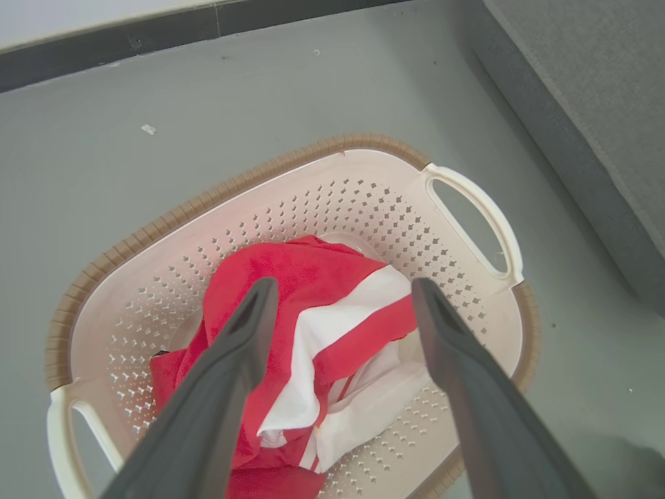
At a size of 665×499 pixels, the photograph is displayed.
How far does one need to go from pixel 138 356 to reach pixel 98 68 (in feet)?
1.15

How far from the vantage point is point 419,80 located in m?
0.50

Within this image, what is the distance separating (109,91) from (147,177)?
0.12 m

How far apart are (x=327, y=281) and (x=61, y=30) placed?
1.351 feet

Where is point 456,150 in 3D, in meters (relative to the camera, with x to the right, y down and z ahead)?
(0.178, -0.142, 0.470)

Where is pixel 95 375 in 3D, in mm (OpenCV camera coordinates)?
(-146, 77, 213)

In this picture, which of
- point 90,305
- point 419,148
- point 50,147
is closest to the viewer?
point 90,305

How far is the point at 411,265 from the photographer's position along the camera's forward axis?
331mm

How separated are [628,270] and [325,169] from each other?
1.266 ft

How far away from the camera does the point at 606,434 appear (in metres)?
0.39

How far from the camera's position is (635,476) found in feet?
1.27

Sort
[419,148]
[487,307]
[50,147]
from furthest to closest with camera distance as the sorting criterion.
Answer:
[419,148]
[50,147]
[487,307]

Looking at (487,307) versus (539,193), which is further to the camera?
(539,193)

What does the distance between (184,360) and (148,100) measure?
12.40 inches

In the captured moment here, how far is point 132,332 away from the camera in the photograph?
25.5 centimetres

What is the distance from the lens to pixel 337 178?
285mm

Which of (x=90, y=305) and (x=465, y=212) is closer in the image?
(x=90, y=305)

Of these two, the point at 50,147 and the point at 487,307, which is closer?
the point at 487,307

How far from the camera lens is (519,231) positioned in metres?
0.45

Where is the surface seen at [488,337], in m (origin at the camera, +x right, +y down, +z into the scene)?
(0.125, 0.071, 0.266)

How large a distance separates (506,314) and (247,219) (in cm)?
21.3

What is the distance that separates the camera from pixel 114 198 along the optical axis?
14.06 inches

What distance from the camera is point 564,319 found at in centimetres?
42.7
